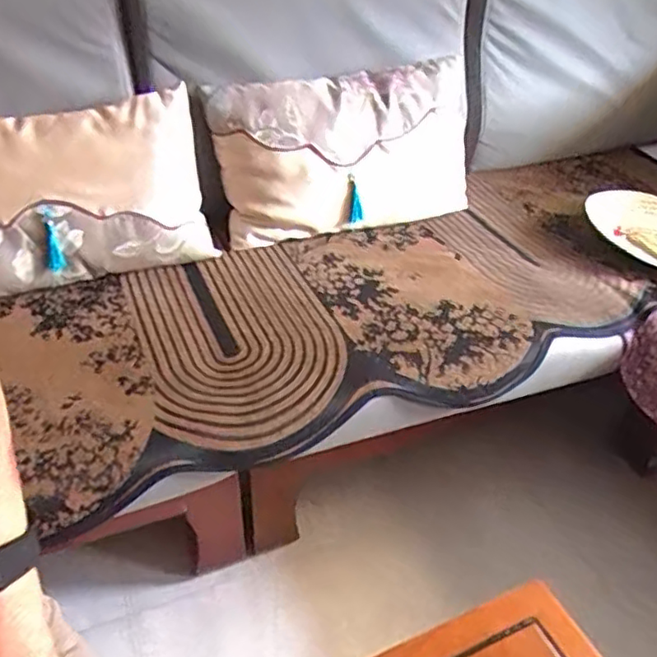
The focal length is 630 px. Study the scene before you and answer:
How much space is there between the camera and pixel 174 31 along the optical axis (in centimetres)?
108.9

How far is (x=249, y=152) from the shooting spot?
1152mm

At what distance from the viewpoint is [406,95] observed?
1.207 m

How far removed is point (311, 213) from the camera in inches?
47.41

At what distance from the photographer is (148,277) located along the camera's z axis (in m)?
1.121

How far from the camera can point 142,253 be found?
1098mm

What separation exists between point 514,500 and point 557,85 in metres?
0.914

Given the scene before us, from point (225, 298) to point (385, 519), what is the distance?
21.37 inches

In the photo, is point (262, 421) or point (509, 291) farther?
point (509, 291)

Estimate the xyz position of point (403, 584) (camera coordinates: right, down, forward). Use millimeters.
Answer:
(139, 471, 1161)

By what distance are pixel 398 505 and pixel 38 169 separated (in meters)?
0.900

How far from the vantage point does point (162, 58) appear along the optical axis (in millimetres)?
1103

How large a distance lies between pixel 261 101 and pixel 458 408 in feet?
2.093

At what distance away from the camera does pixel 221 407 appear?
88.5 centimetres

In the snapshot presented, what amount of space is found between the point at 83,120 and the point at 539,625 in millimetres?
987

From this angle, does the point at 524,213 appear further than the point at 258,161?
Yes

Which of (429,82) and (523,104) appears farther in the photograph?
(523,104)

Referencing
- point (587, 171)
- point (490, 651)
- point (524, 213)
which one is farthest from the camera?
point (587, 171)

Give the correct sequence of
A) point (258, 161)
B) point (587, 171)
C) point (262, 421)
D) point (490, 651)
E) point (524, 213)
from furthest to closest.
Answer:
1. point (587, 171)
2. point (524, 213)
3. point (258, 161)
4. point (262, 421)
5. point (490, 651)

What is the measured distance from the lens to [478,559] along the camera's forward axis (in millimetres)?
1221

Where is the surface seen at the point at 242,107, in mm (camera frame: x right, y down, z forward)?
(-154, -396, 1130)

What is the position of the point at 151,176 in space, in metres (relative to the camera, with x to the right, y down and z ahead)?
(-0.301, -0.259, 1.075)

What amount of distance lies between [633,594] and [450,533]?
0.334m
